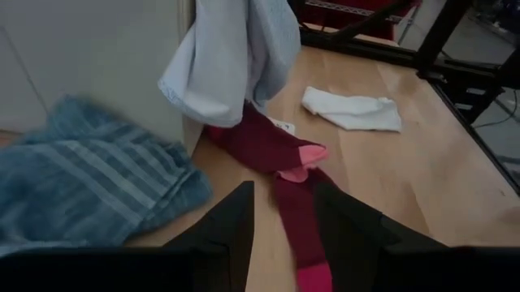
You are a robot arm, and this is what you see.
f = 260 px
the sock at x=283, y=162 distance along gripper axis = 0.179 m
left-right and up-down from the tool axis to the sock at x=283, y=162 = right by 0.014 m, then down by 0.062 m
